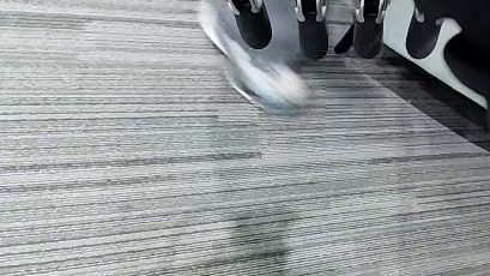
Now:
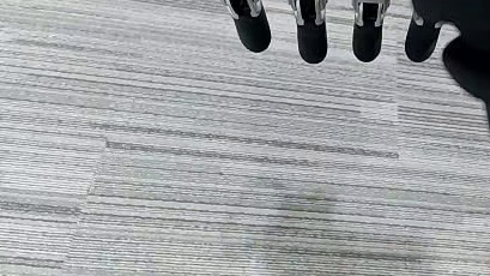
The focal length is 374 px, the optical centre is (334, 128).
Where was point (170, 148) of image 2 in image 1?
out of view
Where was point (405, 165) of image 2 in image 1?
[269, 162]
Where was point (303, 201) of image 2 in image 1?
[158, 218]
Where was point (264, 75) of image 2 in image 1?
[100, 90]
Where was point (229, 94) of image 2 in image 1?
[58, 116]
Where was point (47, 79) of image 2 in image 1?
out of view
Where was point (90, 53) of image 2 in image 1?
out of view
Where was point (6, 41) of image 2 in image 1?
out of view
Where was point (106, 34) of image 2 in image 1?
out of view
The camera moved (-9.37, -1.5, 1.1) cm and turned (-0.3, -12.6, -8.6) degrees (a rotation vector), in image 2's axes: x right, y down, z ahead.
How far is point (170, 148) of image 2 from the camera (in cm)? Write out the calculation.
Match in image 1: out of view, so can't triangulate
Depth ≈ 55.1 cm
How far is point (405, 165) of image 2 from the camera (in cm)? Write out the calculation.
Match in image 1: (269, 162)
Lens distortion: small
With the camera's turn undone = (269, 162) rotated by (0.3, 12.6, 8.6) degrees = (347, 156)
Parallax in x = 347 − 405 = -58 px
Pixels from centre = 347 − 334 = 13 px
Depth = (focal length × move right − pixels from centre × move ahead) / parallax = (374 × (-9.37) − 13 × 1.1) / (-58) = (-3504.38 − 14.3) / (-58) = -3518.68 / (-58) = 60.7 cm
